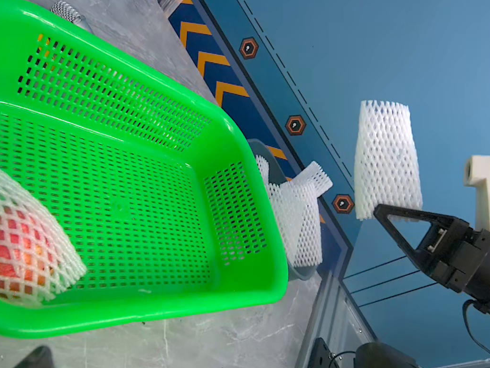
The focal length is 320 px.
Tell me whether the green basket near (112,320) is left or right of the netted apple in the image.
right
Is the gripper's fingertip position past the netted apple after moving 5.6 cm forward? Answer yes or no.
No
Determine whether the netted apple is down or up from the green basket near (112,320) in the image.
up
